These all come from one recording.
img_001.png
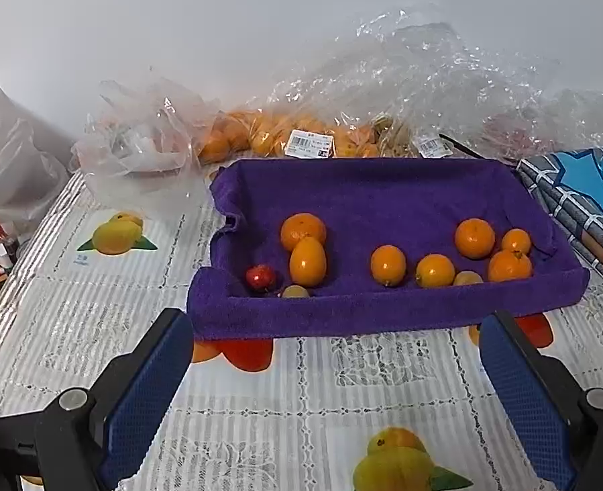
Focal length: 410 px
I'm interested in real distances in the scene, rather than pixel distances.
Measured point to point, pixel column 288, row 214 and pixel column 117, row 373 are 36.1 cm apart.
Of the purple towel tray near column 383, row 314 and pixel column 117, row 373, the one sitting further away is the purple towel tray near column 383, row 314.
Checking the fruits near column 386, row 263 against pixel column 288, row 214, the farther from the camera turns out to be pixel column 288, row 214.
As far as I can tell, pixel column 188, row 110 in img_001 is 43.6 cm from the camera.
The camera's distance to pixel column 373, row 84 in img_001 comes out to 53.2 cm.
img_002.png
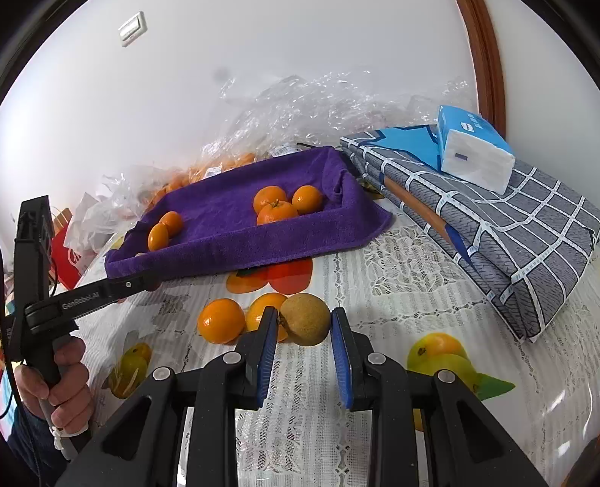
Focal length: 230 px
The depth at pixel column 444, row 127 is 21.7 cm.
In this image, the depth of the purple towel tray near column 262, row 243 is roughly 20.8 cm.
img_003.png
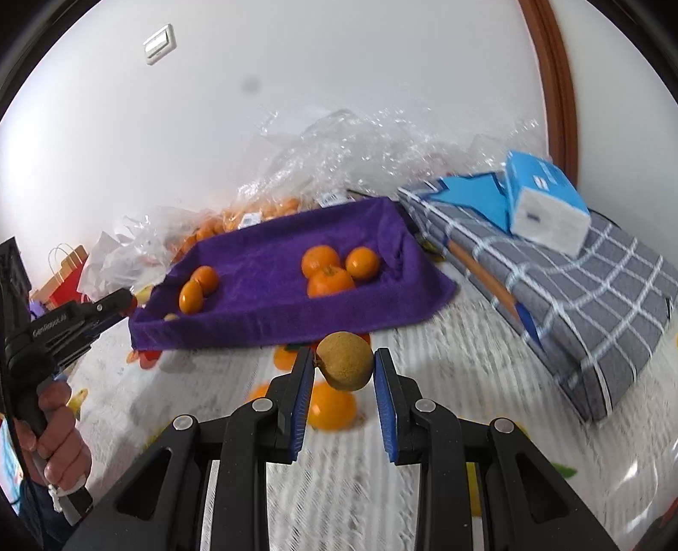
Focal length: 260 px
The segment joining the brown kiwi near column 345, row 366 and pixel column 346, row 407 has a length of 5.5 cm.
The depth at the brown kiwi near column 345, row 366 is 10.7 cm.
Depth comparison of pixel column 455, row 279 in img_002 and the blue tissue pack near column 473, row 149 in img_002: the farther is the blue tissue pack near column 473, row 149 in img_002.
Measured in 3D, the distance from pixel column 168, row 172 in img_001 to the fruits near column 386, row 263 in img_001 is 30.0 cm.
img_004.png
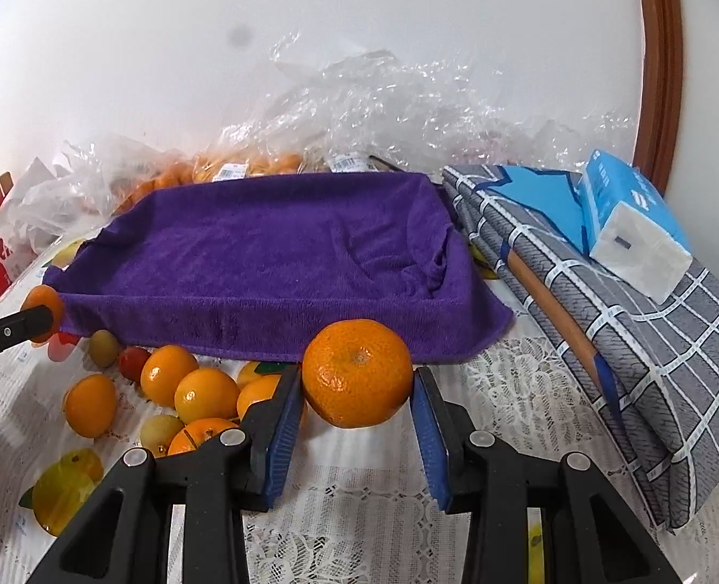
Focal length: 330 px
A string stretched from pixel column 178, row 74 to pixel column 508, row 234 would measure 54.2 cm.
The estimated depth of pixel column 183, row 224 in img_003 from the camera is 44.7 cm.
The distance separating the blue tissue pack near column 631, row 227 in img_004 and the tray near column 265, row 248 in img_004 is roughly 29.6 cm.
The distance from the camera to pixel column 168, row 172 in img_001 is 49.5 cm.
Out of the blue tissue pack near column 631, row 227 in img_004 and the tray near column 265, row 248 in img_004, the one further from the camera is the tray.
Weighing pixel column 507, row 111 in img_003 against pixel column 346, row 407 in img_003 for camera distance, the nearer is pixel column 346, row 407 in img_003.
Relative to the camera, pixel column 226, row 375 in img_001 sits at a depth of 29.7 cm.
